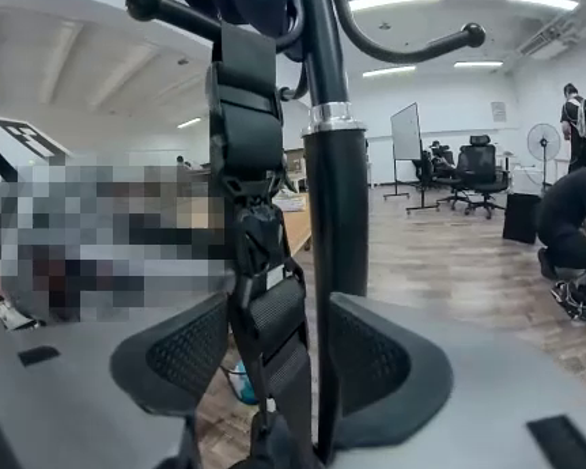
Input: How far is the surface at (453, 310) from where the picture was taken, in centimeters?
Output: 117.7 cm
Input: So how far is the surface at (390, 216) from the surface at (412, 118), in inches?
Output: 64.3 in
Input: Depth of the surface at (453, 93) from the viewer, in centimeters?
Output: 380.7 cm
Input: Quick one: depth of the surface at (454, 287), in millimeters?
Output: 1378 mm
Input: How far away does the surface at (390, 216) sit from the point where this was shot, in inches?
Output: 123.3 in
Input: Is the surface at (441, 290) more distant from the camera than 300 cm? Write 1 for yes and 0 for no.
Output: 0
